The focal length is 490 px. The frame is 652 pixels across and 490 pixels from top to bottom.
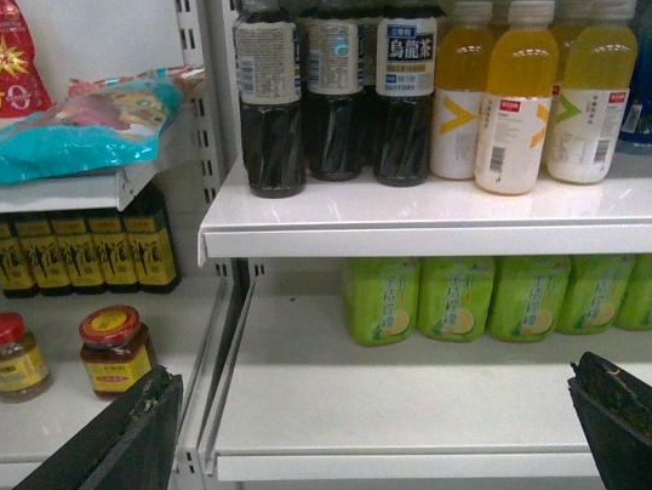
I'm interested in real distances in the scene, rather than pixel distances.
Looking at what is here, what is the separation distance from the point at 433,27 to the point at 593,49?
163mm

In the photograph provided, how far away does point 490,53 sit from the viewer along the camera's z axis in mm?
506

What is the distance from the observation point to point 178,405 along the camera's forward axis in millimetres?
106

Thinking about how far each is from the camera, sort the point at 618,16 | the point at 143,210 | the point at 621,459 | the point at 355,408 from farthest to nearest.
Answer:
the point at 143,210, the point at 355,408, the point at 618,16, the point at 621,459

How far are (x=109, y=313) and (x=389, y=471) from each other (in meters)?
0.39

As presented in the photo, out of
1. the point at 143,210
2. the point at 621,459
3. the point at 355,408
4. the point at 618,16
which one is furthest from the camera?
the point at 143,210

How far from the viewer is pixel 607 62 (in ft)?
1.62

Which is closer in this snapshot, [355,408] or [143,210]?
[355,408]

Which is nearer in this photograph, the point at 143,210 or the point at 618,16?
the point at 618,16

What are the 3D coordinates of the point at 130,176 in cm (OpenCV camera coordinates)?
(-18.7, -6.5, 47.0)

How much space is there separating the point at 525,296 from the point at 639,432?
2.041ft

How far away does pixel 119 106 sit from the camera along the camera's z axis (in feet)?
1.70

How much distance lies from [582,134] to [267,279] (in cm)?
55.3

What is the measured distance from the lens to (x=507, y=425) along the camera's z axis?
0.58 metres

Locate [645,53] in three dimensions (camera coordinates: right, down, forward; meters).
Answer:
(0.398, -0.238, 0.615)

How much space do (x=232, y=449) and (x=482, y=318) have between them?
0.38 metres

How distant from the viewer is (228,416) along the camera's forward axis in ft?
1.98

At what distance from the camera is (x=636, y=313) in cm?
70.1

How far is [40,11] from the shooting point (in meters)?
0.70

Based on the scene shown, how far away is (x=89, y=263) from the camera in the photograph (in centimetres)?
81.9

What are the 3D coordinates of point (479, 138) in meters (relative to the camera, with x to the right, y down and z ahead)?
(0.162, -0.113, 0.525)

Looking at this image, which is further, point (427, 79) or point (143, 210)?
point (143, 210)

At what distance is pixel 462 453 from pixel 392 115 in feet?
1.28
